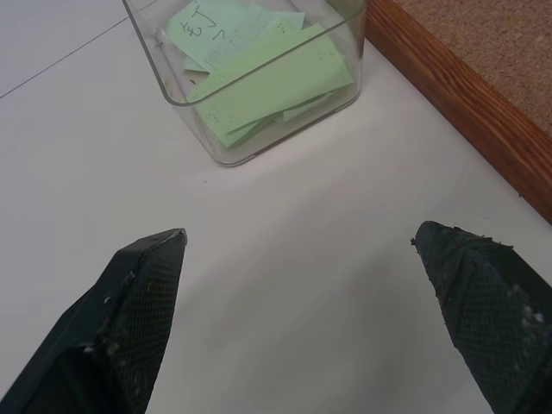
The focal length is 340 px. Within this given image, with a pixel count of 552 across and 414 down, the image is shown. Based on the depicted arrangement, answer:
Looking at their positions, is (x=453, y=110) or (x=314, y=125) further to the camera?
(x=314, y=125)

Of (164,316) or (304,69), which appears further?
(304,69)

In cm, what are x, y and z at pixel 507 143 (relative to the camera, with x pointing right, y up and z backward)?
(10.2, 2.9, -14.7)

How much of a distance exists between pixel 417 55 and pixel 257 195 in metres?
0.112

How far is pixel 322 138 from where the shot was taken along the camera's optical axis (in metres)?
0.187

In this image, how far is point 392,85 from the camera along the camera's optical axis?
0.625 ft

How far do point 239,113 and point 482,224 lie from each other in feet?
0.400

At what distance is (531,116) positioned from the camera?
15.2 centimetres

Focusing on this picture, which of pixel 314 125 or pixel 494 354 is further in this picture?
pixel 314 125

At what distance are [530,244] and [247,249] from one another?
12.6 centimetres

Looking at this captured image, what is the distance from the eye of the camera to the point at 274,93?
161 mm

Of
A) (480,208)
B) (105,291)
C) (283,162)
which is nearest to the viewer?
(105,291)

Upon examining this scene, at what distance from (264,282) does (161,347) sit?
0.083 metres

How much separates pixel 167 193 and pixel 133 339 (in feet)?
0.453

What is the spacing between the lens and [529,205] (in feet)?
0.493

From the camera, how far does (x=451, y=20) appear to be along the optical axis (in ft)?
0.602

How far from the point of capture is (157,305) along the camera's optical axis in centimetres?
7.8

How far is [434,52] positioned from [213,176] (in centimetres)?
13.5

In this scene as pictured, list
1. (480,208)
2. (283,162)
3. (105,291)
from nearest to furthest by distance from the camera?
(105,291) → (480,208) → (283,162)

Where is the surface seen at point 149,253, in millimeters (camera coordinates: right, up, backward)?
(-28, -10, -76)

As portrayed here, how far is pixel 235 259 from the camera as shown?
16.9cm

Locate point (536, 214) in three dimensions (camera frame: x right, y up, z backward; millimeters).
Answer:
(115, -2, -148)

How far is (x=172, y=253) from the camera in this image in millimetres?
92
